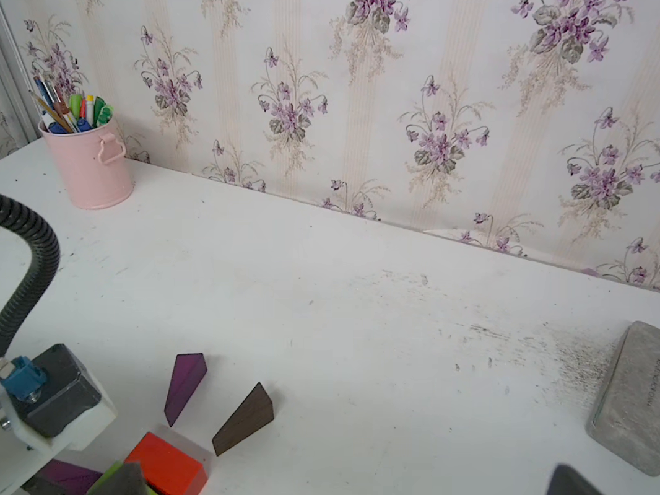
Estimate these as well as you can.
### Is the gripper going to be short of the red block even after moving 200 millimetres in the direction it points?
no

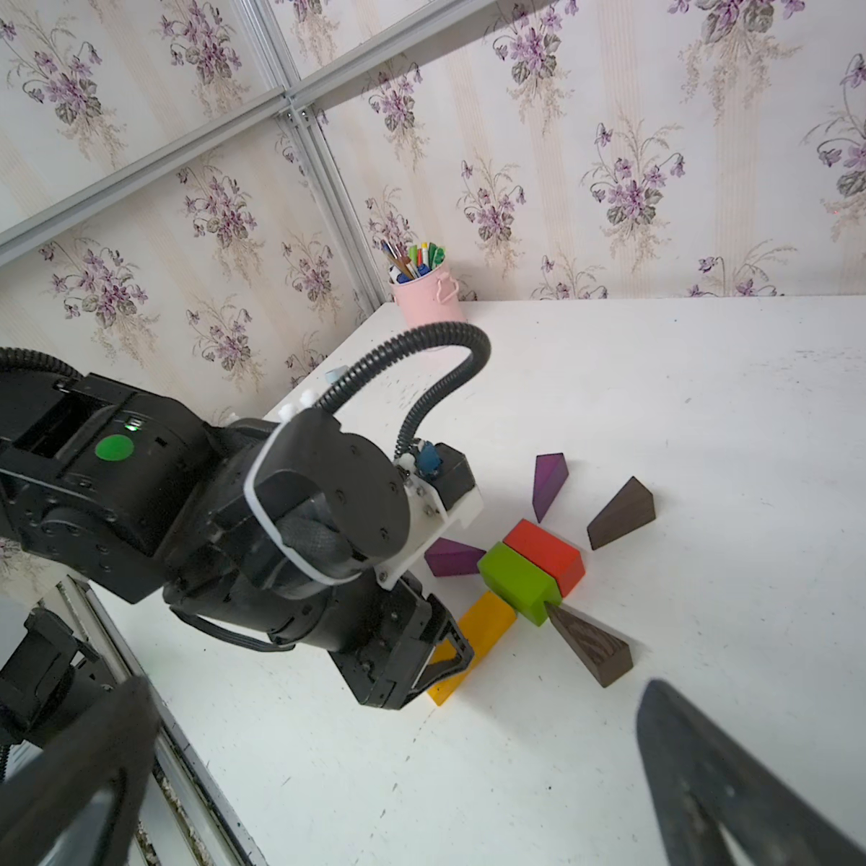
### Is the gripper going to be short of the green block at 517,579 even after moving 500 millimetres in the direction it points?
no

